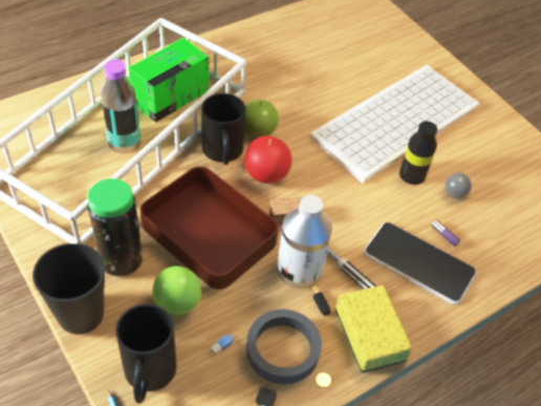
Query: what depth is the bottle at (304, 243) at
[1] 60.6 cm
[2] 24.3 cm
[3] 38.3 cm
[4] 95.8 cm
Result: 4
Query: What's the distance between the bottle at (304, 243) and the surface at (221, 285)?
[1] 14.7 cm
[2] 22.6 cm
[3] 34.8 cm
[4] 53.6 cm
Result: 1
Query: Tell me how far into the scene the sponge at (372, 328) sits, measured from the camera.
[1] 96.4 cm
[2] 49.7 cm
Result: 1
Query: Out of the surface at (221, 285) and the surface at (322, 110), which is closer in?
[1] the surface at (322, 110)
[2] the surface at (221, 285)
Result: 2
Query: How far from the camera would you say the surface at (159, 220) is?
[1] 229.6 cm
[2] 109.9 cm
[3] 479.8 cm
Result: 2
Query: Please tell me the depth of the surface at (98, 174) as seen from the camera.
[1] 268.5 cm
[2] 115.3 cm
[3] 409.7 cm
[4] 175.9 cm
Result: 2
